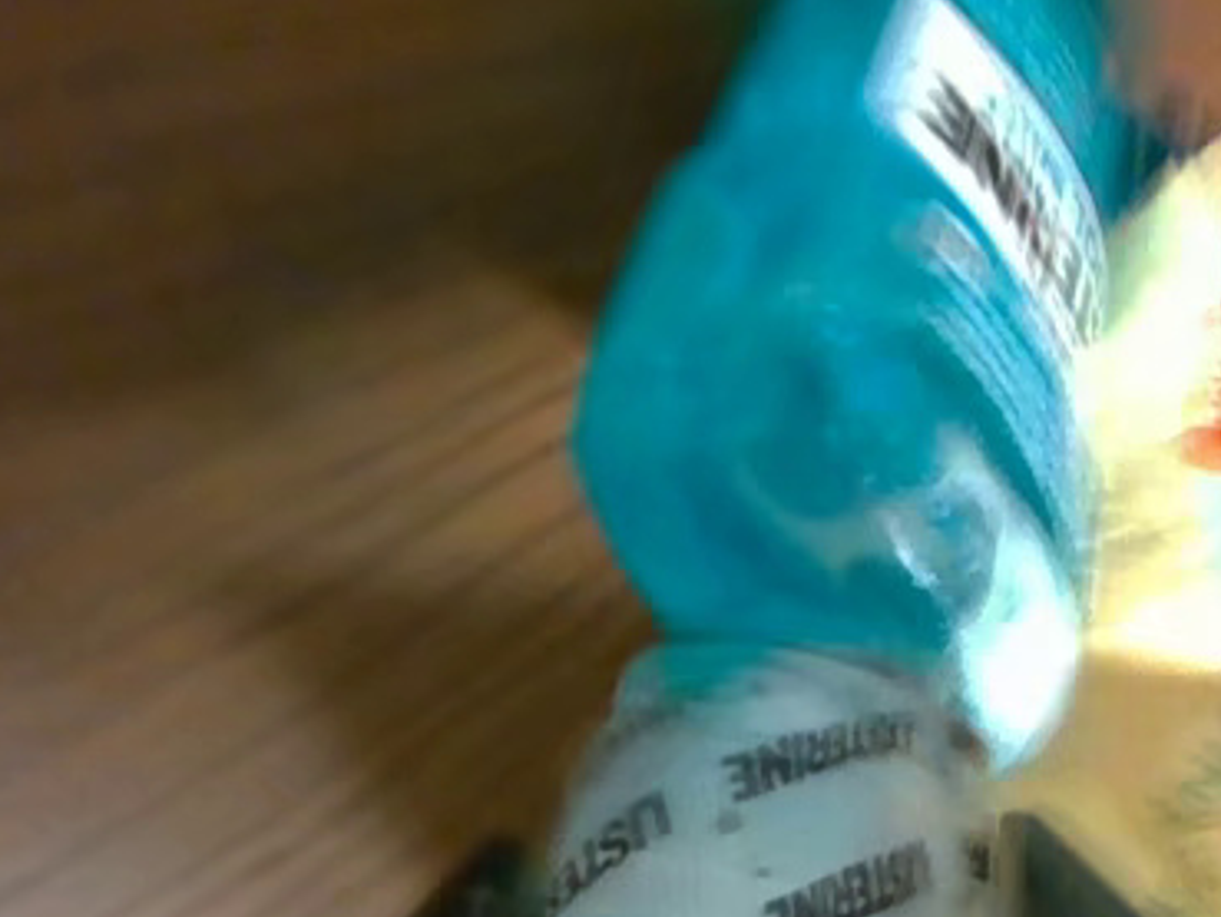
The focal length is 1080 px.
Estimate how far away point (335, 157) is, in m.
0.124
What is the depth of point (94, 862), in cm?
12.0
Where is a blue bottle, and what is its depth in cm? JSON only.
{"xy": [835, 461], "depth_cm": 11.2}
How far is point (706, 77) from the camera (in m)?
0.161
